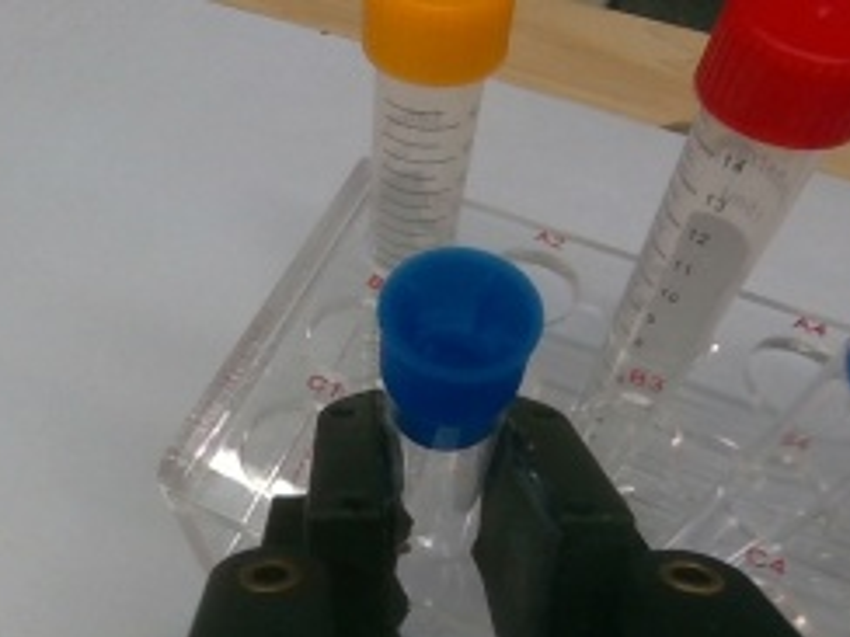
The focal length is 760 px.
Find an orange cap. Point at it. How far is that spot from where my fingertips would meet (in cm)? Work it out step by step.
Where the fingertips would meet: pixel (421, 460), depth ~ 11.2 cm
Orange cap: pixel (430, 40), depth ~ 10.0 cm
Ahead = object depth - fingertip depth = 10.0 - 11.2 = -1.2 cm
Right of the fingertips ~ 0.0 cm
Down from the fingertips ~ -5.6 cm
Distance = sqrt(ahead**2 + right**2 + down**2) = sqrt((-1.2)**2 + 0.0**2 + (-5.6)**2) = 5.7 cm
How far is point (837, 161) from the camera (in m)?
0.285
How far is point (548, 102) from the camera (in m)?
0.273
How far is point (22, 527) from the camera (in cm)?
18.8
